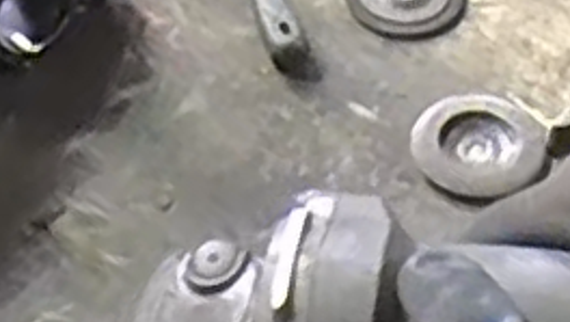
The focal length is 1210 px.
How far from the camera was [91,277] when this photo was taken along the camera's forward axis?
0.816 metres

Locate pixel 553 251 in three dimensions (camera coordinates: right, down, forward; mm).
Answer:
(80, 27, 357)

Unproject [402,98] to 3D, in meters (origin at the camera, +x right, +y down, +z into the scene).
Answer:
(0.090, -0.048, 0.928)

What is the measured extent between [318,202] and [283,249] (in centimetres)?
2.2

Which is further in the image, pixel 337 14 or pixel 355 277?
pixel 337 14

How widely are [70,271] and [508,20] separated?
412 millimetres

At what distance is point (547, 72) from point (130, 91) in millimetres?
325

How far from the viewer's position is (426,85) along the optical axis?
0.938m

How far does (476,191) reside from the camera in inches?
33.89

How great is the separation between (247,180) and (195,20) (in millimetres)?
177

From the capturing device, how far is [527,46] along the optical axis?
968mm

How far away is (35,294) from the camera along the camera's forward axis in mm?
807

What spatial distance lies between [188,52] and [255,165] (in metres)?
0.131

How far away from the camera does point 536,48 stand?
966 mm

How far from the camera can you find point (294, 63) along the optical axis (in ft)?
3.124

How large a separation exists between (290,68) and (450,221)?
0.186 m

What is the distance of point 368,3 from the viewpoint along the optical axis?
99.1 cm

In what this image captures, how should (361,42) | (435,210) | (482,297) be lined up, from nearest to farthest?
(482,297) → (435,210) → (361,42)

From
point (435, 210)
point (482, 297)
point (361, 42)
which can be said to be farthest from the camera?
point (361, 42)

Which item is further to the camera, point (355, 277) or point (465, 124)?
point (465, 124)

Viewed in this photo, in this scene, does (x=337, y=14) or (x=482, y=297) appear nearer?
(x=482, y=297)

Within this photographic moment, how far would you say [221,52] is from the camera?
96.6cm

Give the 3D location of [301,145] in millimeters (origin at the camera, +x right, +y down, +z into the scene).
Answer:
(12, -11, 896)
